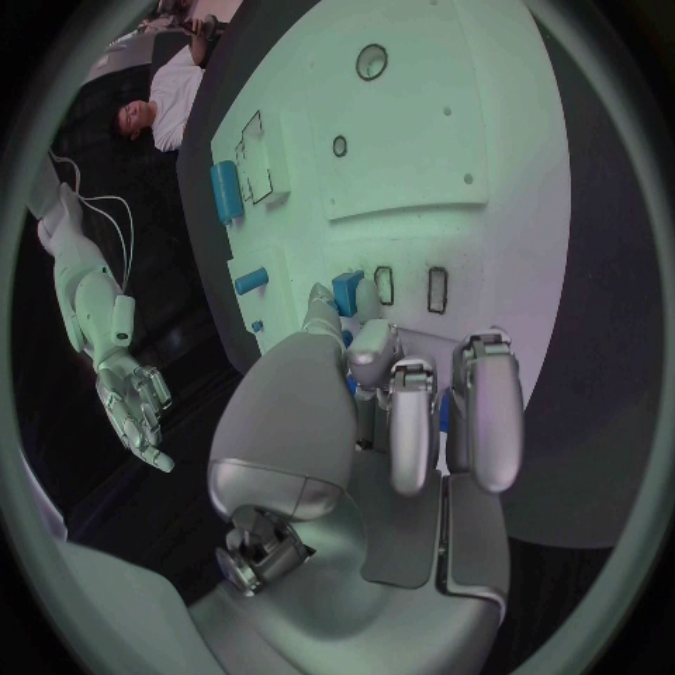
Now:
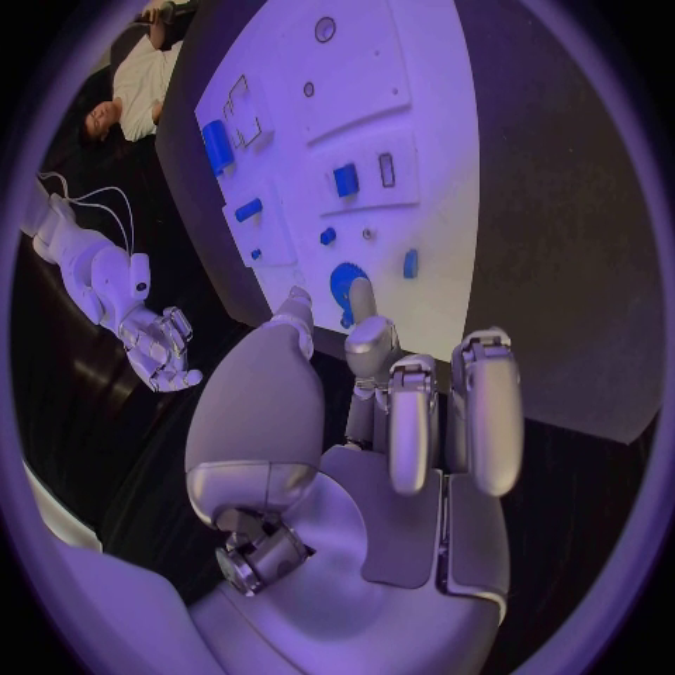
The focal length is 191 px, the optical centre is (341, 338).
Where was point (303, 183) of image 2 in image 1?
[319, 269]
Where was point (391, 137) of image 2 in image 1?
[451, 245]
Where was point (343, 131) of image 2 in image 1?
[382, 216]
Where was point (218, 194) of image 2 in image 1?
[226, 244]
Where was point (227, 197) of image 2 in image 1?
[234, 251]
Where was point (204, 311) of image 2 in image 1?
[206, 344]
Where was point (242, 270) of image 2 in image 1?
[243, 334]
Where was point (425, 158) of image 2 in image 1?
[490, 284]
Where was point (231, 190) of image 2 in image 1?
[237, 247]
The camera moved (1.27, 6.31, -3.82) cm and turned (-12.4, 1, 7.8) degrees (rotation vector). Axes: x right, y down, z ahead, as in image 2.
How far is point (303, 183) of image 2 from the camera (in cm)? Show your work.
In image 1: (319, 269)
Lens distortion: too large to triangulate
Estimated depth ≈ 19.4 cm
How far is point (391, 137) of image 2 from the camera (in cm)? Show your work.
In image 1: (451, 245)
Lens distortion: too large to triangulate
Estimated depth ≈ 12.1 cm
